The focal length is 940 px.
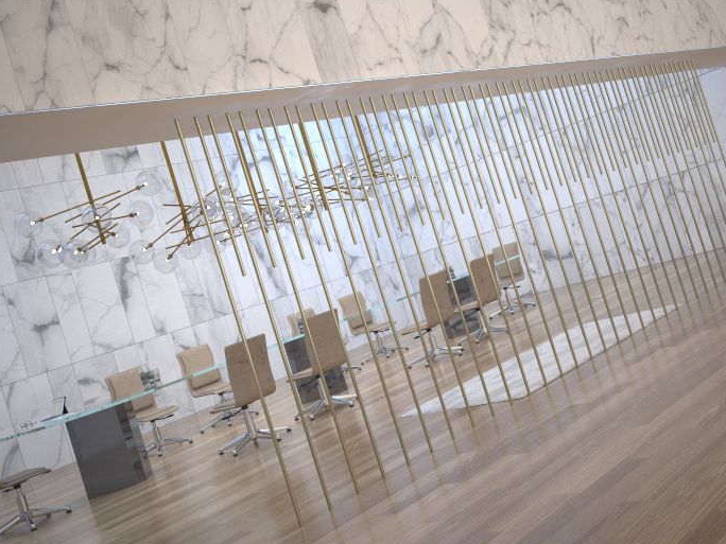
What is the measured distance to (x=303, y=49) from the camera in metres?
5.89

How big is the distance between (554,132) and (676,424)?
420 inches

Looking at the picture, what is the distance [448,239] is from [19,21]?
12.9 meters

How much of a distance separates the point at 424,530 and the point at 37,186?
10.1 m

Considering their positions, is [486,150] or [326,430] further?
[486,150]

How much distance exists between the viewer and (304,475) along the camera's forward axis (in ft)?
22.7

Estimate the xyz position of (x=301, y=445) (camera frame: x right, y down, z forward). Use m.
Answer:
(-0.52, 1.49, 8.22)

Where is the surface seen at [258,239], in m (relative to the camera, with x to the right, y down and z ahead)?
(-1.73, -0.55, 15.66)

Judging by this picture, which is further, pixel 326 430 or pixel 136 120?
pixel 326 430

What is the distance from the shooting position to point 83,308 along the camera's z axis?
13.3 meters

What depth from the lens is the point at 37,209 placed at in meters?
13.1

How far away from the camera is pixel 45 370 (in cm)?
1275

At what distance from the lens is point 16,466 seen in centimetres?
1225

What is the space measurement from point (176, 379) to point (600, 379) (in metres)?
4.06

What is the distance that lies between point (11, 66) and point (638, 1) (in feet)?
22.2

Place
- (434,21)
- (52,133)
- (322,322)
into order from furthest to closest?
(322,322), (434,21), (52,133)

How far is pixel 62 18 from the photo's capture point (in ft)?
15.6

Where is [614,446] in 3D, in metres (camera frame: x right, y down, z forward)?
(1.33, 0.93, 4.98)

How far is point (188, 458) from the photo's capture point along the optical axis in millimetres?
9673

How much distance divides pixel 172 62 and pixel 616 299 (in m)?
7.70

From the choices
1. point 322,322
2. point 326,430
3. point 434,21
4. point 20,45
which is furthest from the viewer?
point 322,322

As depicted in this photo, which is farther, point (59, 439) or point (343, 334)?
point (343, 334)

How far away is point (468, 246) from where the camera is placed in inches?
663
